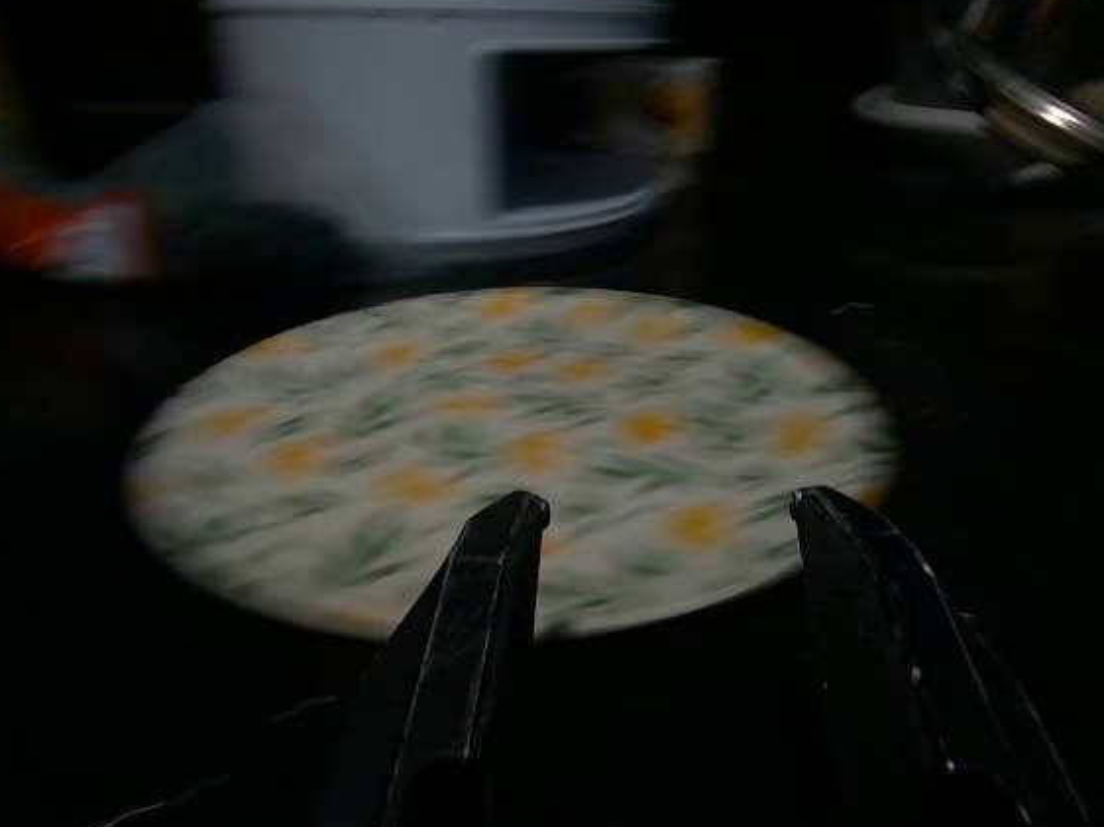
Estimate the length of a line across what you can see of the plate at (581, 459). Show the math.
True size ≈ 20.9 cm
Opposite edges: (128, 473), (891, 451)
Size in pixels = √((891 - 128)² + (473 - 451)²) = 763 px
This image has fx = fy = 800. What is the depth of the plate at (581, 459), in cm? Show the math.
Distance from the camera = focal length × true size / size in pixels = 800 × 20.9 / 763 = 21.9 cm
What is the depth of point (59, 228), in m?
0.353
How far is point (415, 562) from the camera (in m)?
0.168
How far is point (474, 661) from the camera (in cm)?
7.3
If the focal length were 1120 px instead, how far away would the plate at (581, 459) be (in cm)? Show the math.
Distance from the camera = focal length × true size / size in pixels = 1120 × 20.9 / 763 = 30.7 cm
